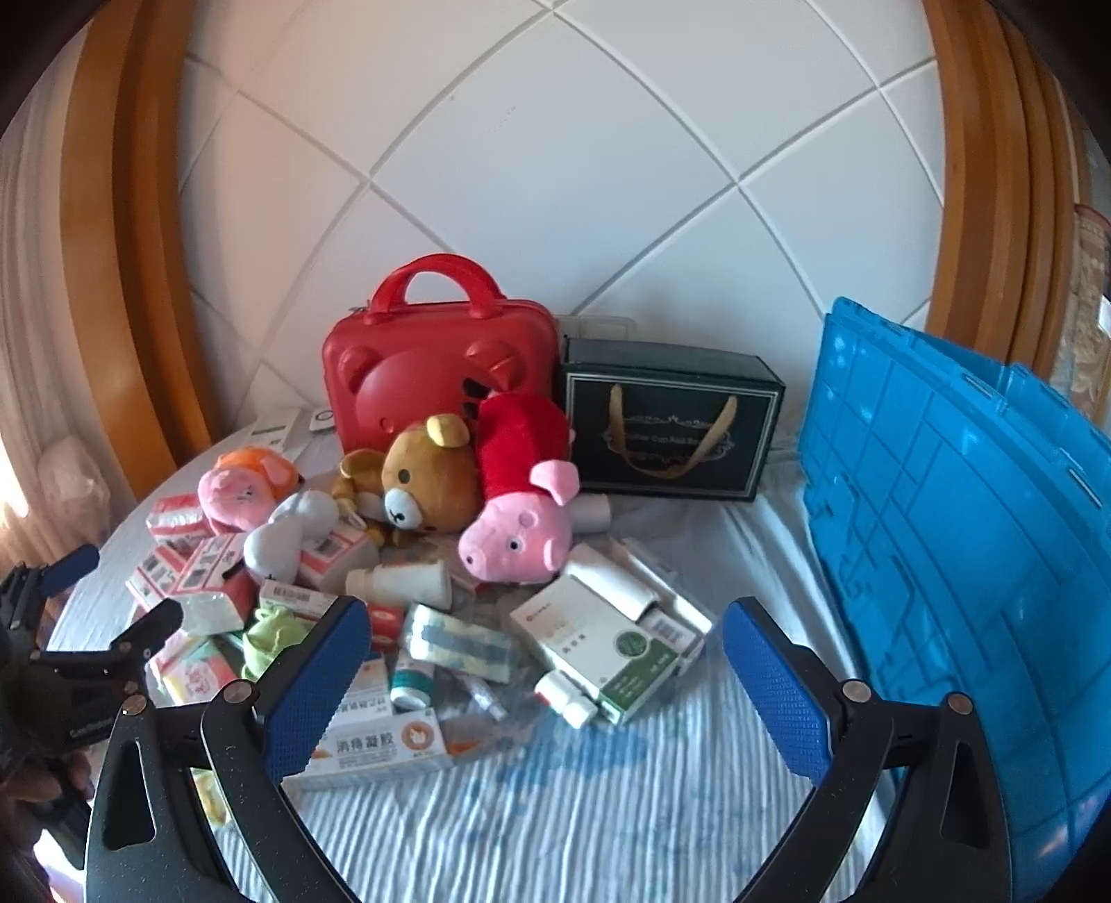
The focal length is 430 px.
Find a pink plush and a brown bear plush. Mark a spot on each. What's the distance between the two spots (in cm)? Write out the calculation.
Pink plush: at (519, 540), depth ≈ 39.7 cm
Brown bear plush: at (422, 487), depth ≈ 41.7 cm
Offset across the image ≈ 11.0 cm
Depth offset = 41.7 - 39.7 = 2.0 cm
Straight-line distance = sqrt(offset across the image^2 + depth offset^2) = sqrt(11.0^2 + 2.0^2) = 11.2 cm
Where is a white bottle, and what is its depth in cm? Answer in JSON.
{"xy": [557, 691], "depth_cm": 31.8}
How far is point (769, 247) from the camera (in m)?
0.568
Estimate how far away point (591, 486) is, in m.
0.563
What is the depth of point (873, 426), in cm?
29.2
